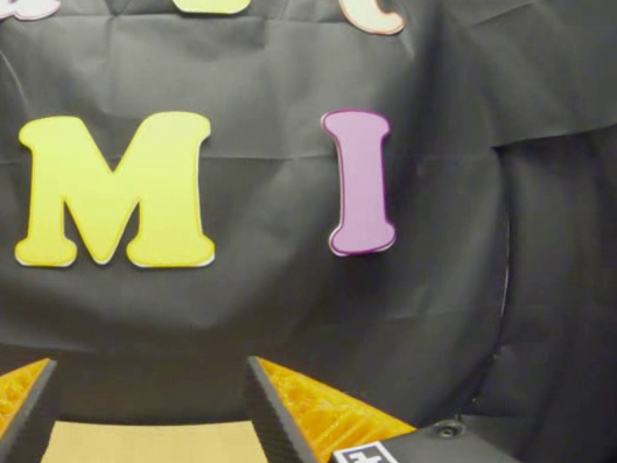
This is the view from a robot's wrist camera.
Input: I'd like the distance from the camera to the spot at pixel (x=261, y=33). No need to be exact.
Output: 71 centimetres
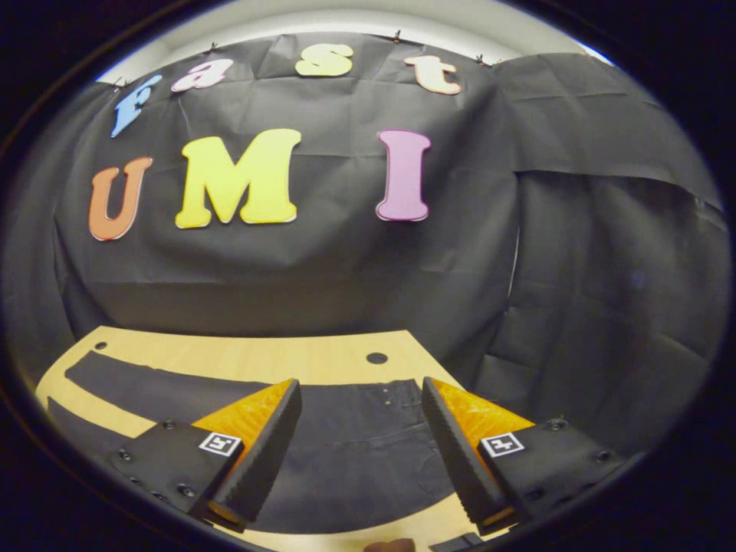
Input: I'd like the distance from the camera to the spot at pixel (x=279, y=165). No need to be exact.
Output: 55 centimetres
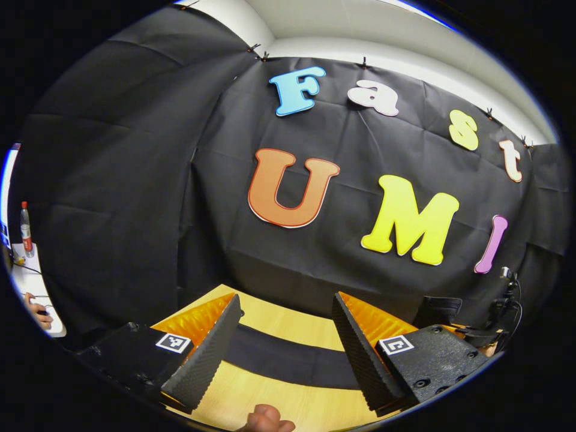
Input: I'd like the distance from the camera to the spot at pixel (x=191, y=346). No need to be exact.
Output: 6 centimetres
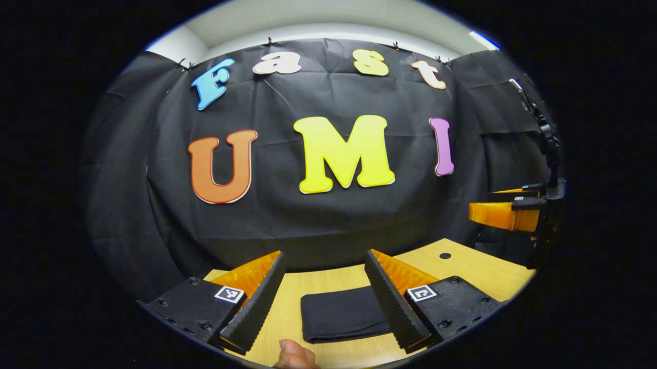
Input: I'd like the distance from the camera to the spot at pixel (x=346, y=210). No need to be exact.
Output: 53 centimetres
